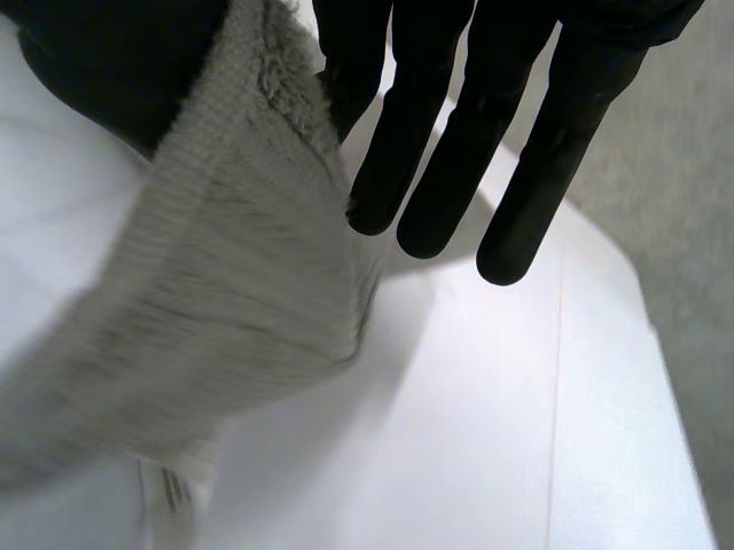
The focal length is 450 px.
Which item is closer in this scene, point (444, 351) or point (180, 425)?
point (180, 425)

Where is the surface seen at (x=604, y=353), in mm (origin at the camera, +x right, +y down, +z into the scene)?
(186, 63, 346)

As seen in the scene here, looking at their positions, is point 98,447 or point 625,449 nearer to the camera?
point 98,447

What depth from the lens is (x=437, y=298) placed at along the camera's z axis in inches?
10.32

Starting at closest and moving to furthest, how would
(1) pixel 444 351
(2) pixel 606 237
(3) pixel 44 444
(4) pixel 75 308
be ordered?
1. (3) pixel 44 444
2. (4) pixel 75 308
3. (1) pixel 444 351
4. (2) pixel 606 237

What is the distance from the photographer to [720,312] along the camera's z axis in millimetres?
586

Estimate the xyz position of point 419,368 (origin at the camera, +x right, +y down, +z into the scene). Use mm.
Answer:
(27, 46, 216)

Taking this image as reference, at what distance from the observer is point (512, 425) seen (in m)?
0.228

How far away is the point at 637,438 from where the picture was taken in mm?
290

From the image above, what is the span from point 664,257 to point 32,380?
666mm

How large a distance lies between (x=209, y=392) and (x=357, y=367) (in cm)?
6.7

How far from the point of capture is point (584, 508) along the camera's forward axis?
22.0 cm

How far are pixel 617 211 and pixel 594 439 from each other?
40.8cm

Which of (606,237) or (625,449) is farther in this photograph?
(606,237)

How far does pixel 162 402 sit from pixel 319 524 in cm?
6.4

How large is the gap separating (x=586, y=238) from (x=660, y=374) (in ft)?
0.629

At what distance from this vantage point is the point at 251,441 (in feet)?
0.491

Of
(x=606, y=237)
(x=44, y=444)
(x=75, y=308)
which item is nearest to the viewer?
(x=44, y=444)

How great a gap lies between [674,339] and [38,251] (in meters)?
0.729

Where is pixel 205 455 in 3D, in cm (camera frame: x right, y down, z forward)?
(-4.9, 5.7, 13.9)

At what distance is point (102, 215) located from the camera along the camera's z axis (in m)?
0.172

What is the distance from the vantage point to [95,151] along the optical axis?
190 mm

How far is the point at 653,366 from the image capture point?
384mm
